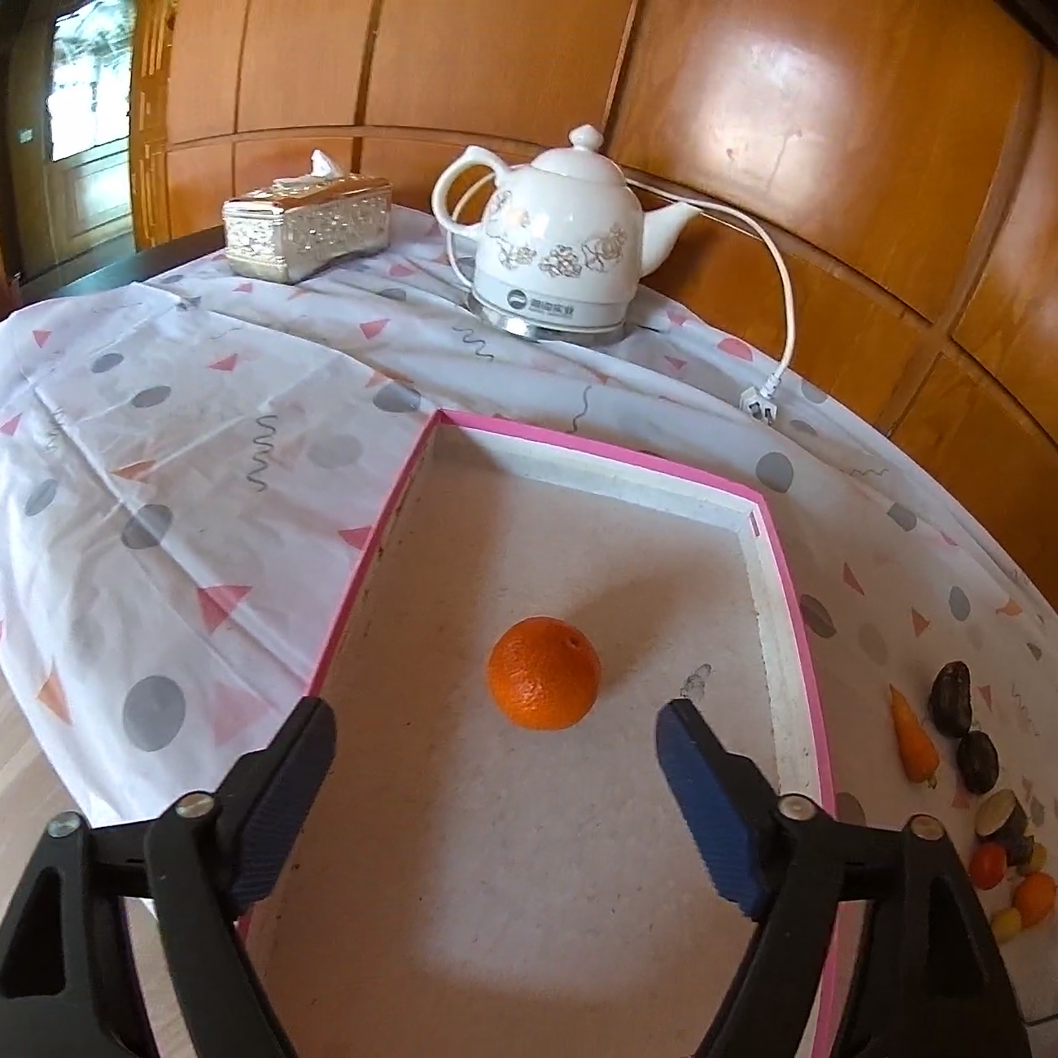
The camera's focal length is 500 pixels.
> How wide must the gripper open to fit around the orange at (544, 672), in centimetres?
Close to 3.9 centimetres.
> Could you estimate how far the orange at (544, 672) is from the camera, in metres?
About 0.154 metres from the camera.
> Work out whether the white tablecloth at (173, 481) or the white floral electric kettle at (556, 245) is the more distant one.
The white floral electric kettle is further away.
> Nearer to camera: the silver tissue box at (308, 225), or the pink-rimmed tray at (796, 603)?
The nearer one is the pink-rimmed tray.
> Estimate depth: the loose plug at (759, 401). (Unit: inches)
14.0 inches.
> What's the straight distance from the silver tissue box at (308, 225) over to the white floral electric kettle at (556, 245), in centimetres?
26.5 centimetres
